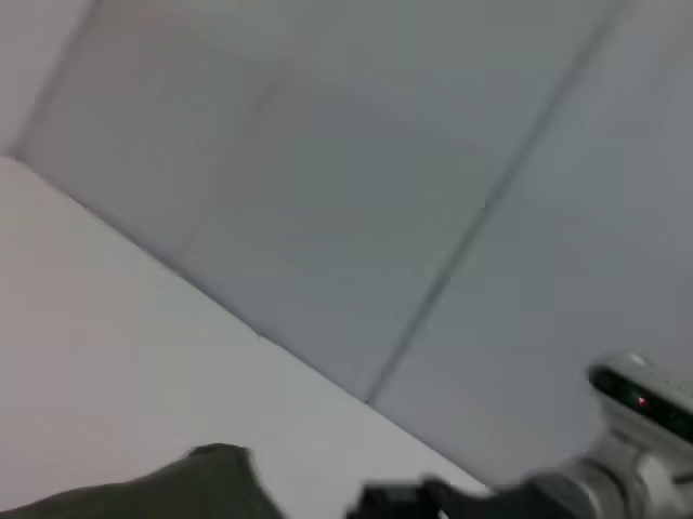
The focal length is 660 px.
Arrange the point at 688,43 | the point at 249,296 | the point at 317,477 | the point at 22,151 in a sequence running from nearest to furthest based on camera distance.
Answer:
1. the point at 317,477
2. the point at 688,43
3. the point at 249,296
4. the point at 22,151

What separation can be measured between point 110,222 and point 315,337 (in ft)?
1.25

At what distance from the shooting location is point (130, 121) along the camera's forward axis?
1017 mm

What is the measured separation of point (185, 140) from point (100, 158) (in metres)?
0.16

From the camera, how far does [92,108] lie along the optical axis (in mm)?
1043

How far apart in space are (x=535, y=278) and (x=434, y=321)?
133 mm

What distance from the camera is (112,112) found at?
1030 mm

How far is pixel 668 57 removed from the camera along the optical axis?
29.51 inches

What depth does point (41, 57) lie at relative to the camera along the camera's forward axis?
1.05 metres

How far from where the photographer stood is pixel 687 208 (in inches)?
29.11

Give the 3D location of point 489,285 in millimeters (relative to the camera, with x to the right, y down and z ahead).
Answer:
(185, 27, 812)

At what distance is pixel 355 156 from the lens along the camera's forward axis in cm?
88.2

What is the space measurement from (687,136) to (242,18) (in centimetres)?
60.7

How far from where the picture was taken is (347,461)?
25.83 inches

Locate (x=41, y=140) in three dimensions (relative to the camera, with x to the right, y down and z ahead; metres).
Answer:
(-0.482, -0.201, 1.079)

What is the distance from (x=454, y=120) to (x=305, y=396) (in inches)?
15.33

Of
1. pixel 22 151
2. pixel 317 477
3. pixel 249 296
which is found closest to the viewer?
pixel 317 477

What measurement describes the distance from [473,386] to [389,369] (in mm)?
108

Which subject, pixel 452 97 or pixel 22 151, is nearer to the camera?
pixel 452 97

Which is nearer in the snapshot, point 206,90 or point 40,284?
point 40,284

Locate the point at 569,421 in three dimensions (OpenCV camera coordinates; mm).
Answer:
(268, 185, 778)

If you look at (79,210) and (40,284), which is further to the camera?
(79,210)

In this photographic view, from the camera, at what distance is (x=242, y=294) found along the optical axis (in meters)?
0.93
